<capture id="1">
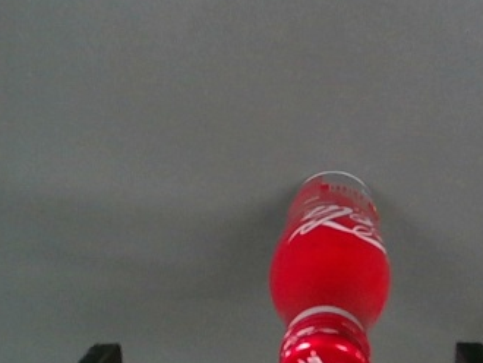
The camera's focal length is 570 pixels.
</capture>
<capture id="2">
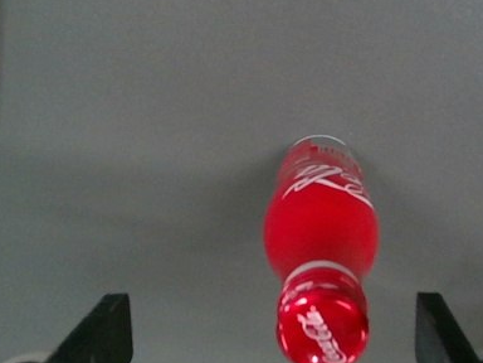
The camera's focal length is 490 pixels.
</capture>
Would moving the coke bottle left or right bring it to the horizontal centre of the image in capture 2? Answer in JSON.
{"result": "left"}

